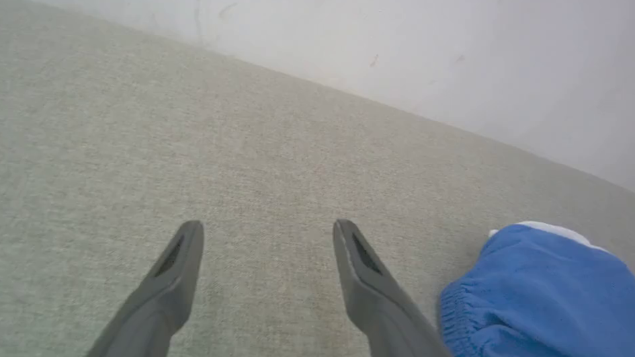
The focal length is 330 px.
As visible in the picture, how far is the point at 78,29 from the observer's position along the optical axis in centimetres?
27.8

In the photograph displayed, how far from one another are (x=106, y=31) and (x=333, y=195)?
262 mm

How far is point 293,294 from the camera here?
16.9cm

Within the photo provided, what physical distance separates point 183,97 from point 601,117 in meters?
0.738

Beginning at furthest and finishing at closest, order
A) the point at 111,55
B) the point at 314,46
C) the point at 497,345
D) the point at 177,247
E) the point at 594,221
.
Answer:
the point at 314,46 → the point at 594,221 → the point at 111,55 → the point at 497,345 → the point at 177,247

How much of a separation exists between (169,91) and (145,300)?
0.739ft

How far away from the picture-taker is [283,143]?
0.845ft

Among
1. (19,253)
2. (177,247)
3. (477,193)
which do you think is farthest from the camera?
(477,193)

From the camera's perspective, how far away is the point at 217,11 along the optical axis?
0.458m

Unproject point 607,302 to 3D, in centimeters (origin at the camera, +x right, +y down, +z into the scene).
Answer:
(16.9, 7.3, 19.8)

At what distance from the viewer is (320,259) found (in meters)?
0.190

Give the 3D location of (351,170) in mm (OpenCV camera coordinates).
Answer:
(26, -6, 264)

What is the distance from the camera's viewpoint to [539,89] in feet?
1.957

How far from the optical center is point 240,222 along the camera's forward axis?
187mm

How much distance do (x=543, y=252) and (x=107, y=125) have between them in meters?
0.278

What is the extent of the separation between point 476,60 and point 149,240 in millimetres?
553

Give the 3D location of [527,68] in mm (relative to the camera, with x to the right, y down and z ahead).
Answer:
(330, -173, 565)

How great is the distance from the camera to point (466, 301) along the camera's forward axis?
0.183 m

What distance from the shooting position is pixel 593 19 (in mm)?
518

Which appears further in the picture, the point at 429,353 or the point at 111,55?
the point at 111,55

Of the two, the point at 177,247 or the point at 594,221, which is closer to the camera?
the point at 177,247

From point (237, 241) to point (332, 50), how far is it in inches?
16.15

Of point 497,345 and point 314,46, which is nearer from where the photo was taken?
point 497,345
